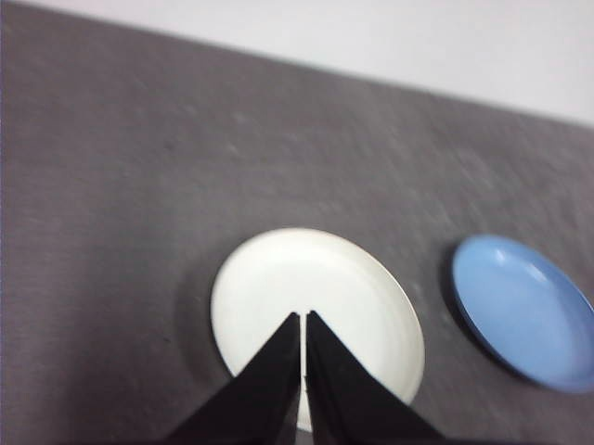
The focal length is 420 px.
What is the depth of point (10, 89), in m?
0.467
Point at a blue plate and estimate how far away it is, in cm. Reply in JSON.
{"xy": [521, 305], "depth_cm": 51.2}
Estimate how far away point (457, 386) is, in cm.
41.2
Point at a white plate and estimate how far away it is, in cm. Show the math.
Position in the image: (285, 271)
Endpoints: (212, 292), (418, 325)
Span in the image = sqrt((418 - 212)^2 + (325 - 292)^2) = 209 px
True span ≈ 20.4 cm
Distance = focal length * true span / span in the image = 420 * 20.4 / 209 = 41.0 cm
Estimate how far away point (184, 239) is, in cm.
41.7
